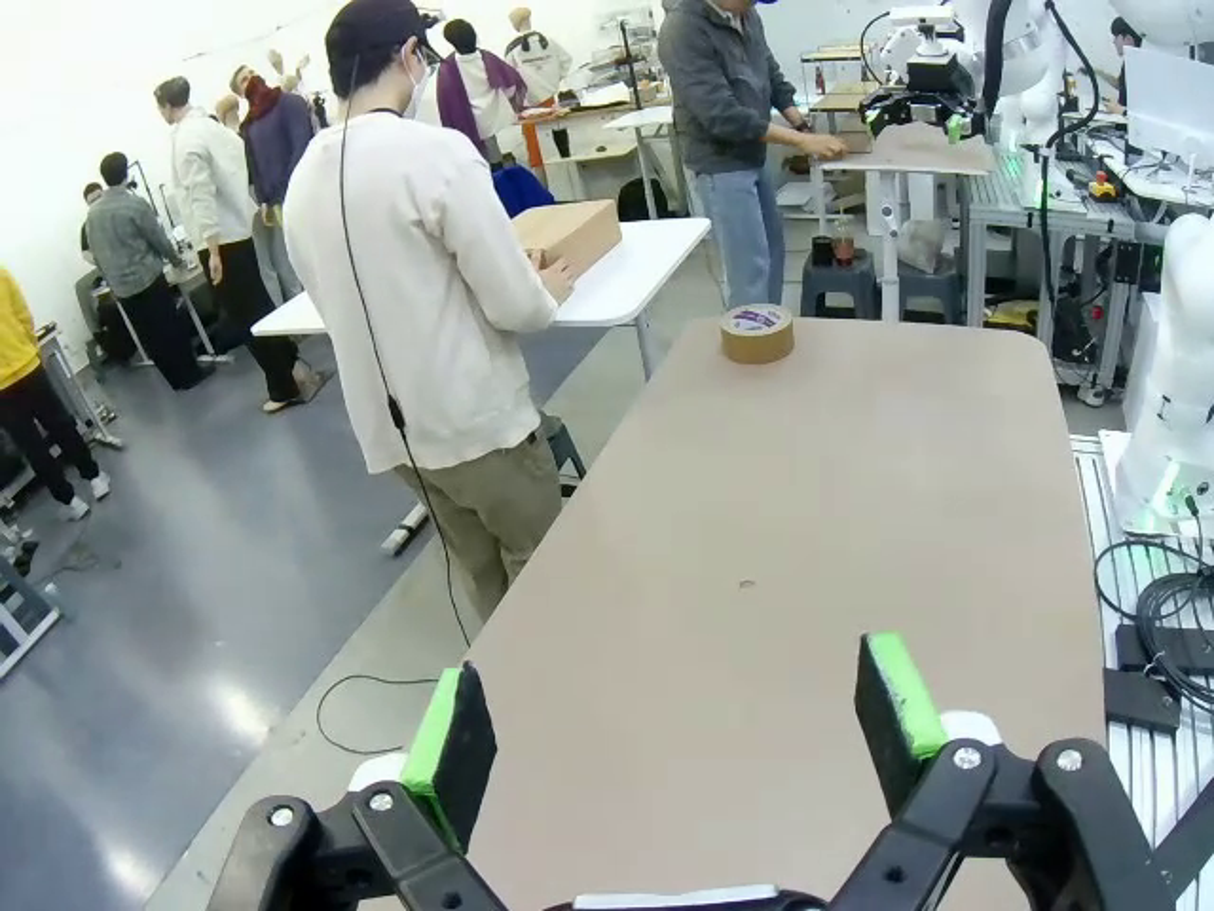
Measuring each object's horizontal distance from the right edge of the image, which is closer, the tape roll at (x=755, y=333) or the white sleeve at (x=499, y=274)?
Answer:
the tape roll
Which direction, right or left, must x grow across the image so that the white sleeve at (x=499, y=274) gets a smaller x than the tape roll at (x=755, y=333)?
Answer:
right
